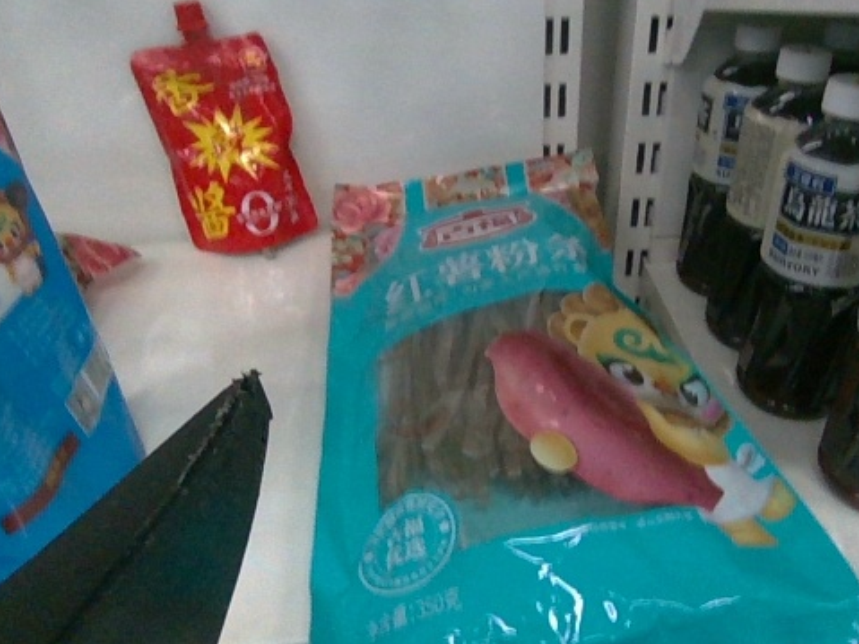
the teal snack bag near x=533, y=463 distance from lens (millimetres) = 300
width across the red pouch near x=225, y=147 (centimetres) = 9.1
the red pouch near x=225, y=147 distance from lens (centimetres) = 50.2
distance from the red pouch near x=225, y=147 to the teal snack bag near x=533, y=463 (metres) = 0.330
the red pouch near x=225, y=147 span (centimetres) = 17.6
